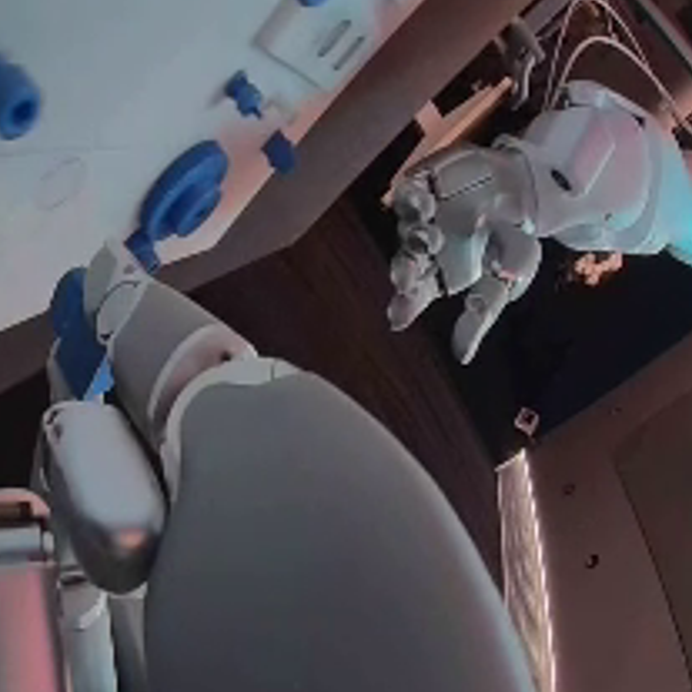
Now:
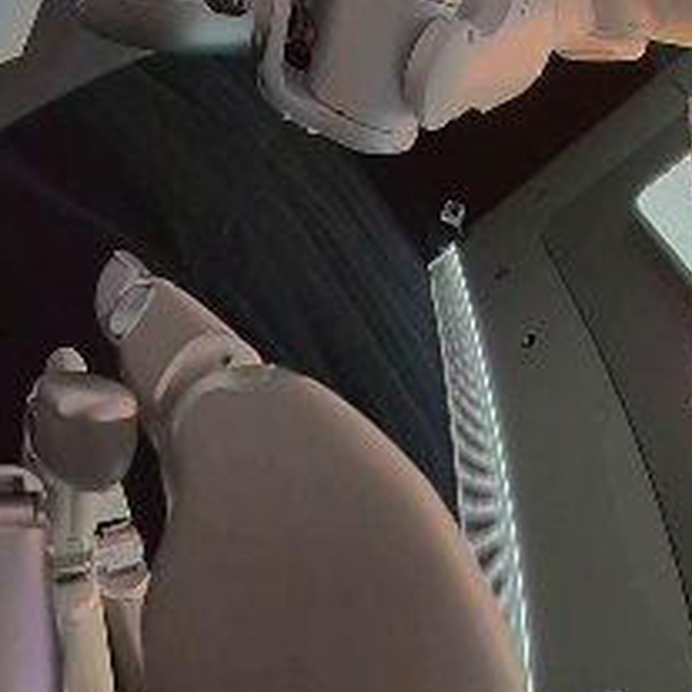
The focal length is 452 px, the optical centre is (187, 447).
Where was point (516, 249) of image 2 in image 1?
[585, 464]
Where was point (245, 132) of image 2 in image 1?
[346, 318]
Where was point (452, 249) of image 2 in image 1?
[523, 455]
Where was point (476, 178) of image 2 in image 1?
[553, 389]
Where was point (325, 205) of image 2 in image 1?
[411, 401]
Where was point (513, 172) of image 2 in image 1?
[588, 386]
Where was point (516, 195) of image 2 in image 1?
[590, 409]
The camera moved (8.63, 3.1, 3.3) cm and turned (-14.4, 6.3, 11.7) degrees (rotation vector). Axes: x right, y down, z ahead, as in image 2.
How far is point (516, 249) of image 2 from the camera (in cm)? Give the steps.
In image 1: (585, 464)
Lens distortion: too large to triangulate
Depth by eye ≈ 213.9 cm
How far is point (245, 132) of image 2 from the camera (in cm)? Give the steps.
In image 1: (346, 318)
Lens distortion: too large to triangulate
Depth by eye ≈ 150.2 cm
